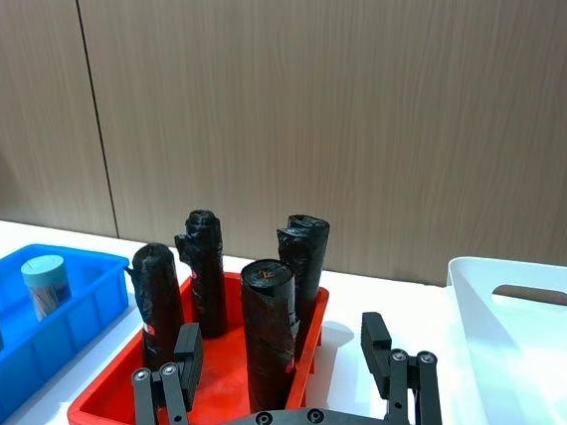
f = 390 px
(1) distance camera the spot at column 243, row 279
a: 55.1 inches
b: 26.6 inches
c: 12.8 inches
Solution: c
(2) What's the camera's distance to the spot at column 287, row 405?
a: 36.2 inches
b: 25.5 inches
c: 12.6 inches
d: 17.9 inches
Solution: c
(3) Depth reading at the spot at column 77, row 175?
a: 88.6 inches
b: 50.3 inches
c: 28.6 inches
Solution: c
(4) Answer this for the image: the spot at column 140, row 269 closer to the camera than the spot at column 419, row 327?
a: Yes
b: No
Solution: a
